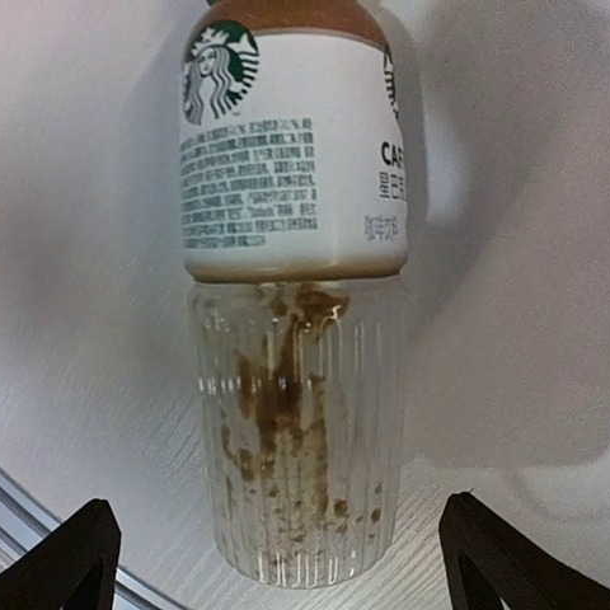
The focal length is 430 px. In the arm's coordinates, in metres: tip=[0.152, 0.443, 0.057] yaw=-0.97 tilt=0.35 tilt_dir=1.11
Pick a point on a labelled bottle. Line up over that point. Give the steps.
Labelled bottle: at (295, 202)
Going straight down, the gripper lands at: (278, 527)
Offset right in the image: about 0.006 m
Offset up in the image: about 0.072 m
Image right, in the arm's axes = (cos(yaw), sin(yaw)) = (cos(-0.97), sin(-0.97)) = (0.565, -0.825)
Image up, in the arm's axes = (-sin(yaw), cos(yaw)) = (0.825, 0.565)
Move = offset right * image right + offset up * image up = 0.006 * (0.565, -0.825) + 0.072 * (0.825, 0.565) = (0.063, 0.036) m
Goal = tip + move = (0.152, 0.443) + (0.063, 0.036) = (0.215, 0.479) m
Distance to move = sqrt(0.063^2 + 0.036^2) = 0.073 m
Lined up before the move (within 0.02 m)? 0.073 >= 0.02, so no
